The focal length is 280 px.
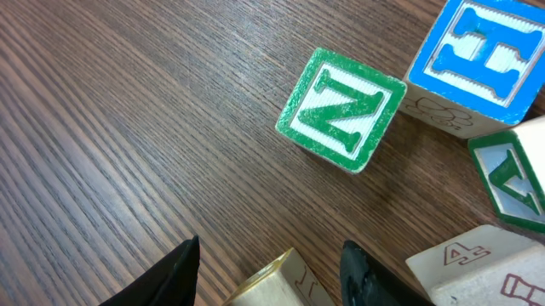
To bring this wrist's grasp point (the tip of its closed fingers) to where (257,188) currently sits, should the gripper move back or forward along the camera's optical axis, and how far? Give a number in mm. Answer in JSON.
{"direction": "forward", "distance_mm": 24}

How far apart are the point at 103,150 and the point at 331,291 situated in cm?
12.9

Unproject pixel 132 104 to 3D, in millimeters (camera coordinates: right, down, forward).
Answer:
(-70, -24, 139)

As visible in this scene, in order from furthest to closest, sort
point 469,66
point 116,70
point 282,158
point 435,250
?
1. point 116,70
2. point 282,158
3. point 435,250
4. point 469,66

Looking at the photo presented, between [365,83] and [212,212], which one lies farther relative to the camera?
[212,212]

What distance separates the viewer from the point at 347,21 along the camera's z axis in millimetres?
113

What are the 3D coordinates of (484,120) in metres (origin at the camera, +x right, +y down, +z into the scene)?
(0.059, -0.009, 0.075)

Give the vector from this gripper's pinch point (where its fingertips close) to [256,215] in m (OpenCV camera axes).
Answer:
(-0.005, -0.008, 0.023)

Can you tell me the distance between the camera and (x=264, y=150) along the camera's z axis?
0.12m

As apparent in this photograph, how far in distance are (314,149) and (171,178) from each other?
0.254 feet

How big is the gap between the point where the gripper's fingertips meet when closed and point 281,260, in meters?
0.006

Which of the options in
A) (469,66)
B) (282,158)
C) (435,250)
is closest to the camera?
(469,66)

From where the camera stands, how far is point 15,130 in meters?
0.16

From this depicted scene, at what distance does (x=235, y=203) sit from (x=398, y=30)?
0.10 meters

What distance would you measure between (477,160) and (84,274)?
183 mm

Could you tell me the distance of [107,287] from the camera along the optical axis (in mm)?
136

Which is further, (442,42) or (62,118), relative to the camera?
(62,118)

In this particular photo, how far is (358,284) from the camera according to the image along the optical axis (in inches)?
3.01

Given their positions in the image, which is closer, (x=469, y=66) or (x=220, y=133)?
(x=469, y=66)

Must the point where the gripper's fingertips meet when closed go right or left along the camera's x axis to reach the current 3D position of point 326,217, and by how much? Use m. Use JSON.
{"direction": "right", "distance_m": 0.023}

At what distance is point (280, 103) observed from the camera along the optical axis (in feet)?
0.39

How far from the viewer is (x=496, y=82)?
0.234 ft

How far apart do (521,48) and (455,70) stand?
0.051 feet

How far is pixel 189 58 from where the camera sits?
132 mm

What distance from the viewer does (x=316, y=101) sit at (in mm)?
85

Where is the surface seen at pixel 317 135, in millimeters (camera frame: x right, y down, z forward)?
(14, -5, 84)

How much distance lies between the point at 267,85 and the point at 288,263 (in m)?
0.07
